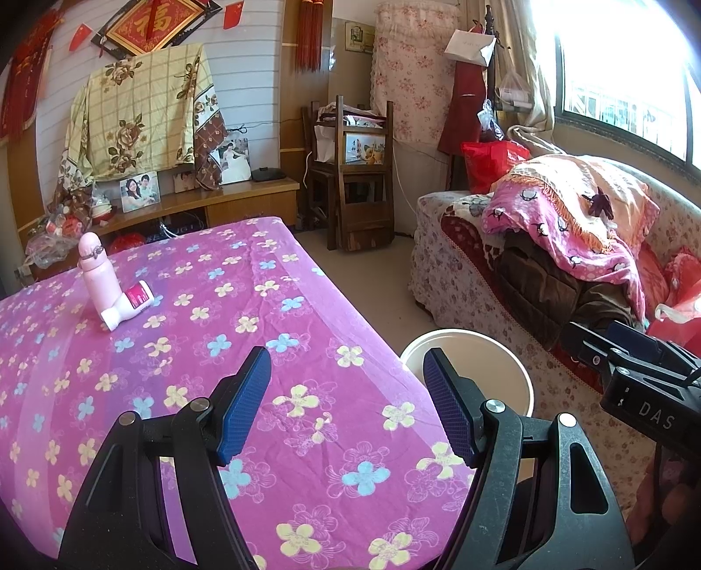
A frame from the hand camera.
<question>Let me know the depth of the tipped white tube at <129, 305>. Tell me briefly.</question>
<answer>It's roughly 36.2 centimetres from the lens.</answer>
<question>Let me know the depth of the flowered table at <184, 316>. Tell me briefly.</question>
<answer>It's roughly 40.0 centimetres from the lens.</answer>
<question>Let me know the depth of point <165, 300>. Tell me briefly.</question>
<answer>It's roughly 43.2 centimetres from the lens.</answer>
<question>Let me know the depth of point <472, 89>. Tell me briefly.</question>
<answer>It's roughly 104.4 centimetres from the lens.</answer>
